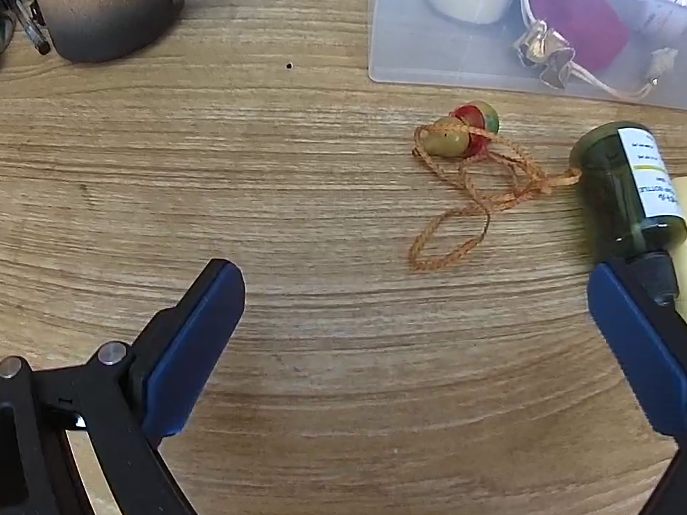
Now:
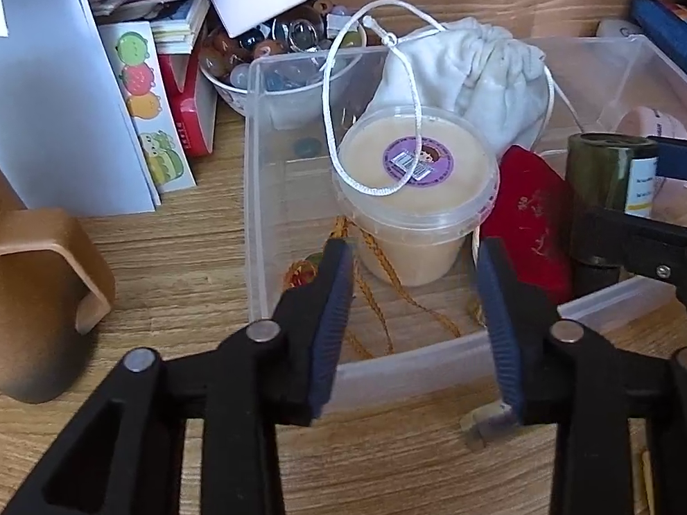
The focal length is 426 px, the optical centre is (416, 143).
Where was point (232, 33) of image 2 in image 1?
out of view
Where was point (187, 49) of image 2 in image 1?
out of view
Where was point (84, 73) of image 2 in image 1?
out of view
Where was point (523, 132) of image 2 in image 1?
out of view
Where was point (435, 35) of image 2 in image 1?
out of view
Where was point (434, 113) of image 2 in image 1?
out of view
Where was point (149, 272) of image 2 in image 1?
out of view
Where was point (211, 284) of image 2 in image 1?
out of view
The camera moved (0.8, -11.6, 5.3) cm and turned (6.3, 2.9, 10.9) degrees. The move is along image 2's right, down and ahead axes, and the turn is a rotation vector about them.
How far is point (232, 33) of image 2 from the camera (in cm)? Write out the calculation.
Match in image 1: out of view, so can't triangulate
Estimated depth ≈ 22.1 cm
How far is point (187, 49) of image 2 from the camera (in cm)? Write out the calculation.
Match in image 1: out of view, so can't triangulate
Estimated depth ≈ 18.8 cm
